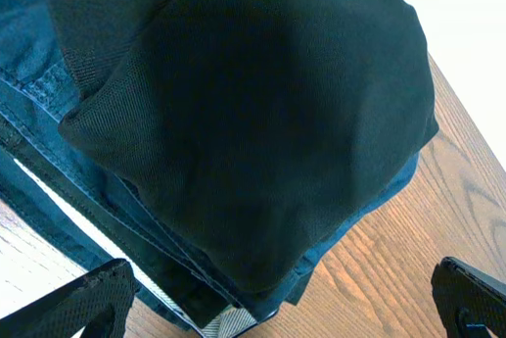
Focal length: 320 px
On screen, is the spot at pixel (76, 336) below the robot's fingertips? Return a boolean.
True.
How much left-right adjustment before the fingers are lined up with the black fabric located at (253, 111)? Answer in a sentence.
In the left-right direction, the black fabric located at (253, 111) is displaced from the claw by 0.6 in to the left.
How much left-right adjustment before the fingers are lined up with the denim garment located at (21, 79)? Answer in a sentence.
In the left-right direction, the denim garment located at (21, 79) is displaced from the claw by 4.4 in to the left.
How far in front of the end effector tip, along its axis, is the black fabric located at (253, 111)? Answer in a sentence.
The approach depth from the fingertips to the black fabric located at (253, 111) is about 3.5 in.
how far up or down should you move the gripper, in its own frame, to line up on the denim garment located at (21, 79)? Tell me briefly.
Shift 1.8 in up.
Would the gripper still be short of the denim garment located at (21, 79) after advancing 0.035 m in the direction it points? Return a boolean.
true
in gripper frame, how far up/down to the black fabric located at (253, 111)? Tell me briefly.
Go 0.9 in up.
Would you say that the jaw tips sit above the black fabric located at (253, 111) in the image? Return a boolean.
False.
